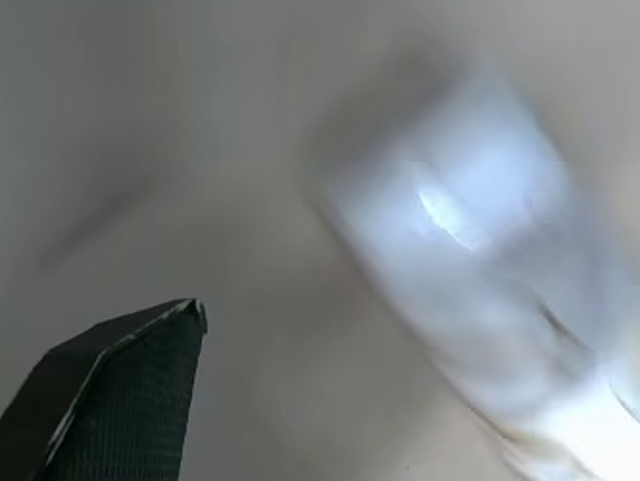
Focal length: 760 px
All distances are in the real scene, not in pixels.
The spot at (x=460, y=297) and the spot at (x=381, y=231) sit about 21 mm from each other.
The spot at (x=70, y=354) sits 77 mm from the camera.
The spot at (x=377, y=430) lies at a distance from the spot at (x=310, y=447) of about 15 mm.
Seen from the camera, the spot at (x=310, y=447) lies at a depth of 130 mm.
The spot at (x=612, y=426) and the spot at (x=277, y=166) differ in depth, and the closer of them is the spot at (x=277, y=166).
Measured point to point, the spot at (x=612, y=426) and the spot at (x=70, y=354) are 124 mm apart.
